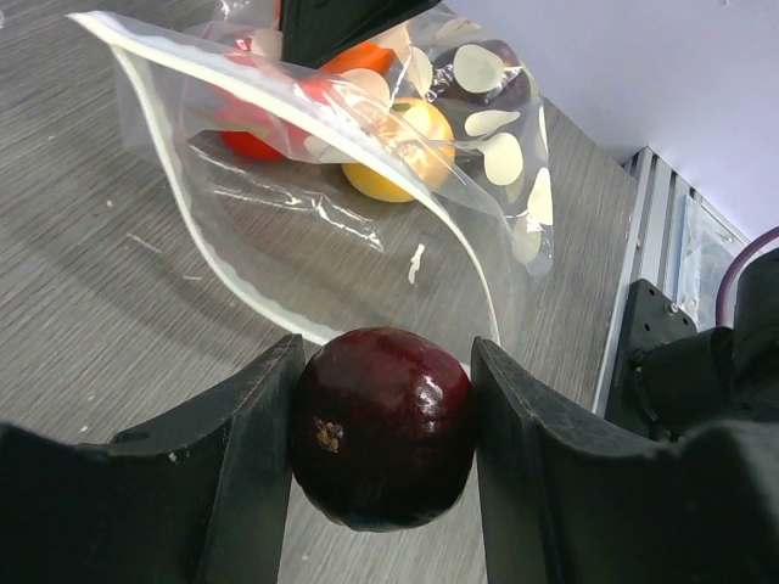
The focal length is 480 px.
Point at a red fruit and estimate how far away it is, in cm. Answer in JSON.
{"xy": [382, 425], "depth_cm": 10.7}
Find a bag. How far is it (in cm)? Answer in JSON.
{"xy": [269, 181], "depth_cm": 27.0}
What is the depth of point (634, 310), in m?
0.37
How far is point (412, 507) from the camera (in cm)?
10.7
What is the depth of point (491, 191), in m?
0.22
